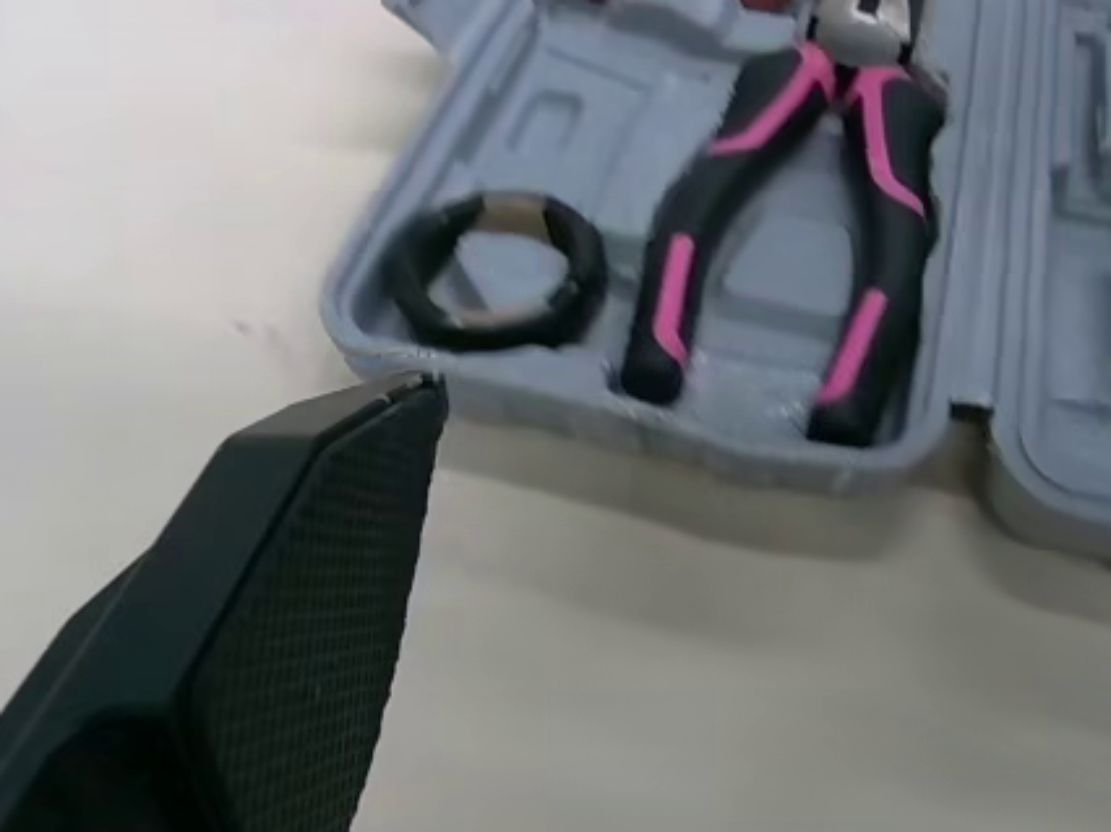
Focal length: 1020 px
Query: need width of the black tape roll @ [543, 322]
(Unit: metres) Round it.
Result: About 0.04 m.
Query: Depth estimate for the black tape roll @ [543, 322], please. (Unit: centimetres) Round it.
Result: It's 20 cm away.
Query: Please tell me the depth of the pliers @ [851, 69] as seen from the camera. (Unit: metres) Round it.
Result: Around 0.25 m.
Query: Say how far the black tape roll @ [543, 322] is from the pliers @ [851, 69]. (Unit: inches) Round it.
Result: Around 4 in, point to point.
